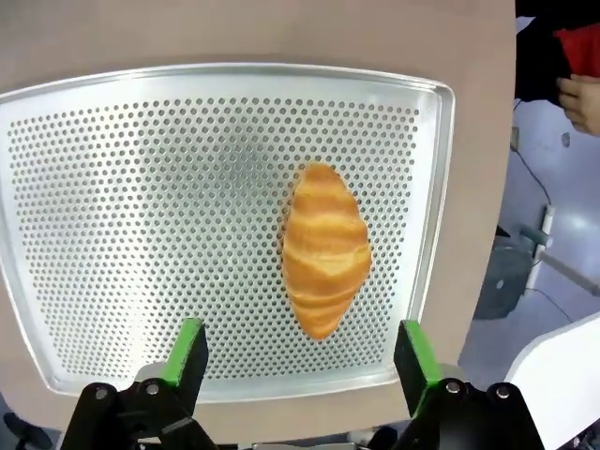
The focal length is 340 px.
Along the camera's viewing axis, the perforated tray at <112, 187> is 23.6 cm out.
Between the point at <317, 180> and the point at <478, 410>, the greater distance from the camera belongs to the point at <317, 180>.
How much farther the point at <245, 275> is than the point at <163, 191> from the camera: 3.9 cm.
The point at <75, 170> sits 22.5 cm from the camera.
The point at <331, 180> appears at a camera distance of 23.8 cm.
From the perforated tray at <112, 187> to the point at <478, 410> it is 26.7 cm.
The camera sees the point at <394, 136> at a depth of 26.3 cm.
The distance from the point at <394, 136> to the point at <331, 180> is 7.3 cm.
